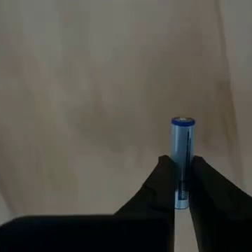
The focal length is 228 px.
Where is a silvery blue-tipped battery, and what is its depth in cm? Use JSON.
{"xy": [181, 151], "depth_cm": 9.8}
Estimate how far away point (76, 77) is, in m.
0.112
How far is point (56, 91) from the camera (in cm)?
11.4
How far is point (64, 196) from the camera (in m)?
0.128
